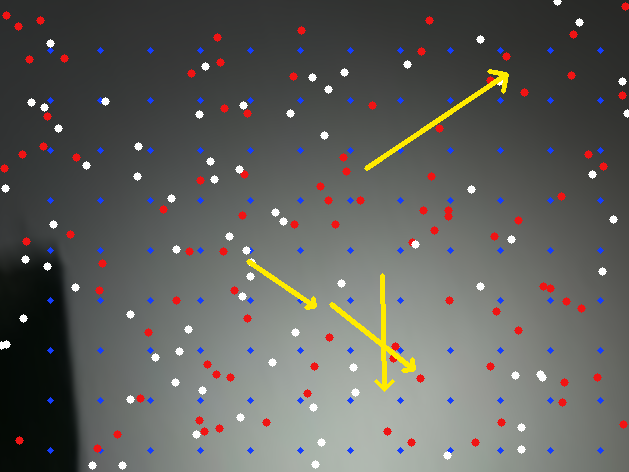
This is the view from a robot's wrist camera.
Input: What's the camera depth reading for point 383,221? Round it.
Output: Close to 8 inches.
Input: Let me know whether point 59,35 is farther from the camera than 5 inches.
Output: yes
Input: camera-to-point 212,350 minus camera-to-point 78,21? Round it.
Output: Approximately -2 inches.
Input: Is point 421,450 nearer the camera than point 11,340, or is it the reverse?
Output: Point 11,340.
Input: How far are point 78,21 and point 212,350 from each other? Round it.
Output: The distance is about 4 inches.
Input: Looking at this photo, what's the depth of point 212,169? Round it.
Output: It's roughly 9 inches from the lens.
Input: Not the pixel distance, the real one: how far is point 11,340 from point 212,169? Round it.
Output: About 5 inches.
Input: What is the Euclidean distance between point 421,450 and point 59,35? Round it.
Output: approx 5 inches
